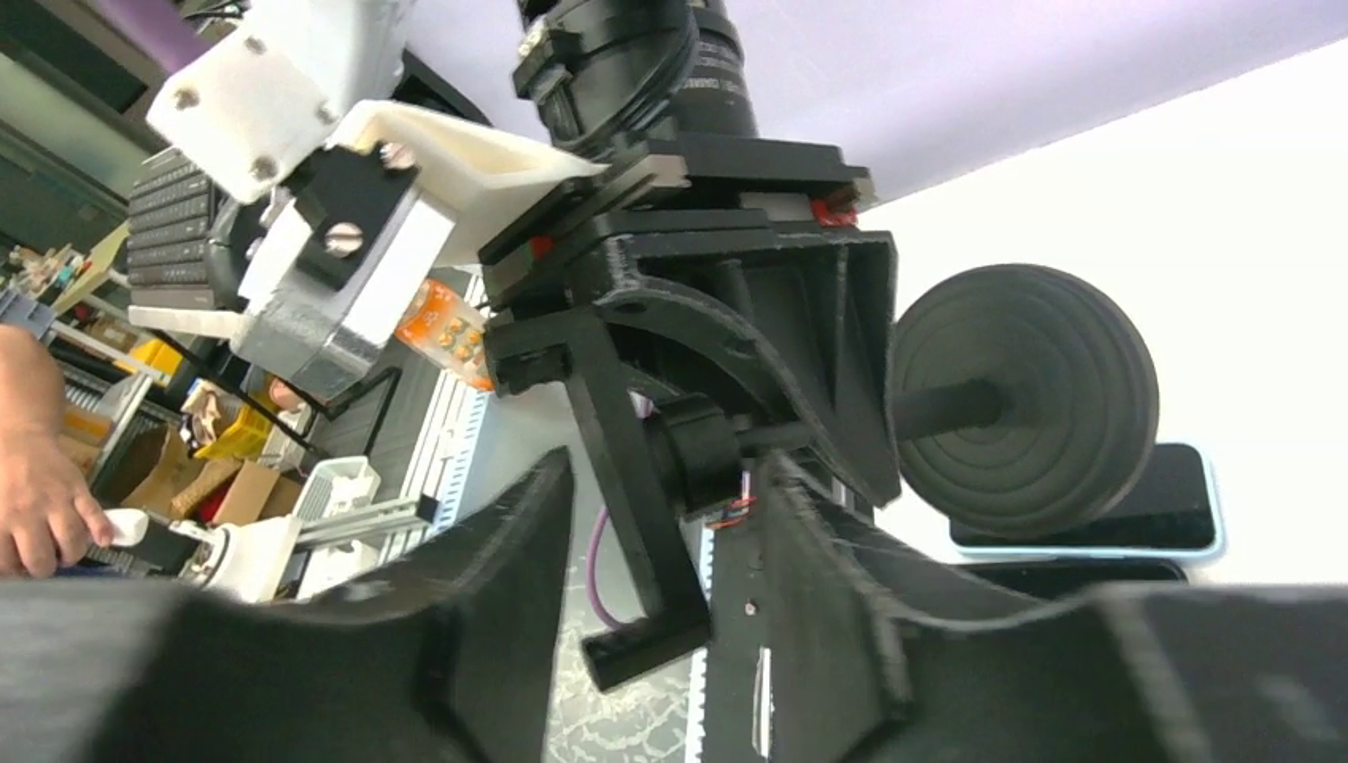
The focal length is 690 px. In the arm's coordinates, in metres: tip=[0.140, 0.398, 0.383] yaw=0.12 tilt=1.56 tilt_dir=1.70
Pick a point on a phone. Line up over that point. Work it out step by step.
Phone: pixel (1162, 525)
Where the gripper would land: (663, 461)
Offset right in the picture ≈ 0.125 m
Offset up in the picture ≈ 0.102 m (measured parallel to the ground, though from here the point appears below the landing spot)
Picture right, in the arm's axes = (cos(yaw), sin(yaw)) = (cos(0.12), sin(0.12)) = (0.993, 0.120)
Picture up, in the arm's axes = (-sin(yaw), cos(yaw)) = (-0.120, 0.993)
Move = offset right × picture right + offset up × picture up = 0.125 × (0.993, 0.120) + 0.102 × (-0.120, 0.993) = (0.112, 0.116) m
New position = tip + move = (0.140, 0.398) + (0.112, 0.116) = (0.252, 0.514) m
Length of the move = √(0.112² + 0.116²) = 0.161 m
Lined up before the move (within 0.02 m)? 0.161 ≥ 0.02, so no
